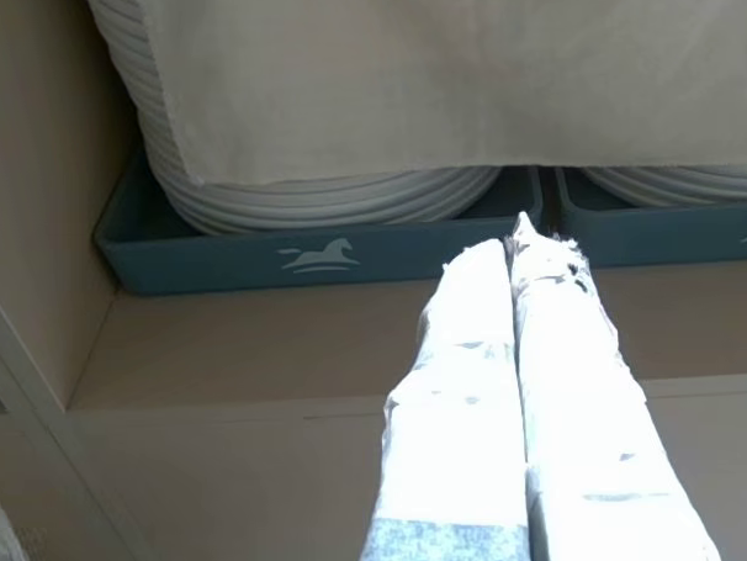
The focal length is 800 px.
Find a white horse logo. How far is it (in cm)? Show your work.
Pixel: (328, 259)
Opposite edges: (283, 265), (344, 253)
Size in the image = √((344 - 283)² + (265 - 253)²) = 62 px
True size ≈ 3.6 cm
Depth = focal length · true size / size in the image = 800 · 3.6 / 62 = 46.5 cm
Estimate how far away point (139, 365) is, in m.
0.421
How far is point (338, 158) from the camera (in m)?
0.397
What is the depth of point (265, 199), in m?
0.419
